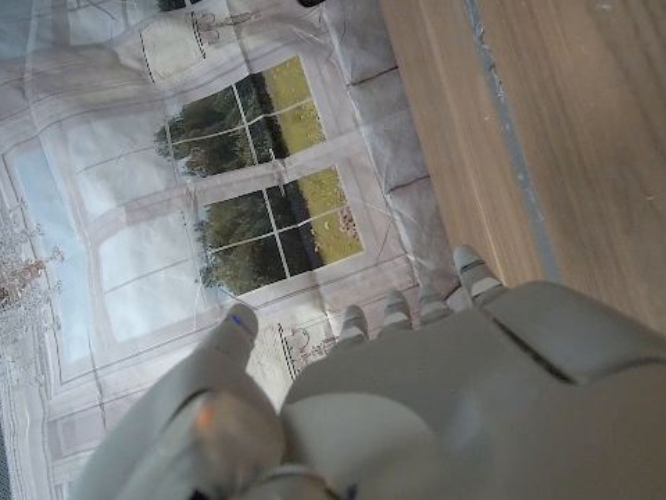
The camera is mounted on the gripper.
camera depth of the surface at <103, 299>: 0.50 m.
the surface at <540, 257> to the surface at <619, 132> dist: 0.11 m.
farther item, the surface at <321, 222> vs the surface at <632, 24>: The surface at <321, 222>.
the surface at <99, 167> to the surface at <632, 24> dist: 0.64 m.
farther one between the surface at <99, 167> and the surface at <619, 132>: The surface at <99, 167>.
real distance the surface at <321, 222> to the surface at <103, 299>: 0.36 m.
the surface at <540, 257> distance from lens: 0.24 m.
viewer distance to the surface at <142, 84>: 0.58 m.
